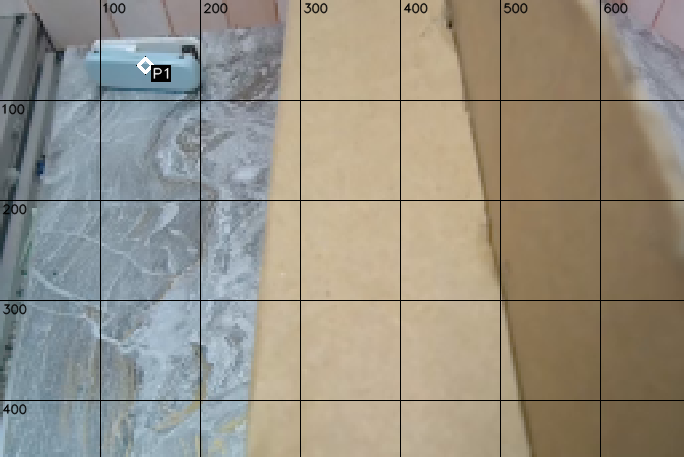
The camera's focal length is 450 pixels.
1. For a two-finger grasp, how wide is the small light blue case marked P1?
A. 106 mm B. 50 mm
B.
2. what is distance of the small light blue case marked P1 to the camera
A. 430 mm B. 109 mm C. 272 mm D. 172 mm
A.
